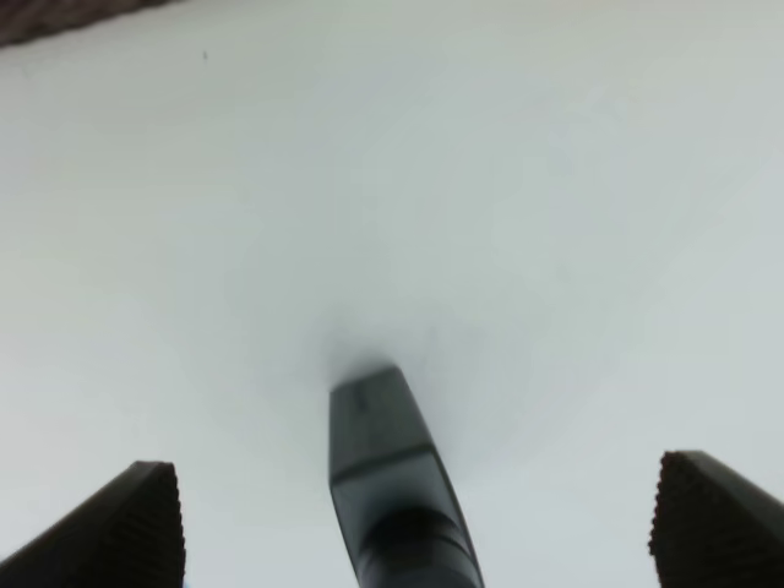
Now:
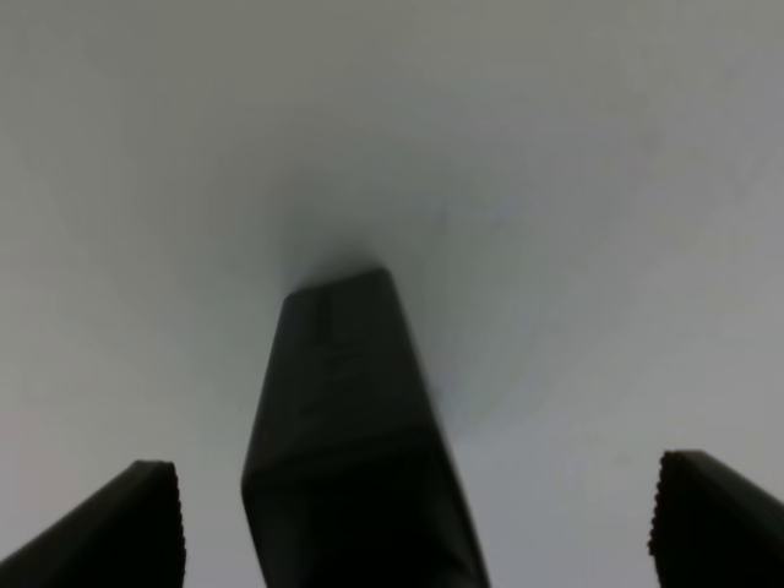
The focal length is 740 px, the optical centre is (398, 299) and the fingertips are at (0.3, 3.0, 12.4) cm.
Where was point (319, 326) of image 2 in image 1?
[355, 406]
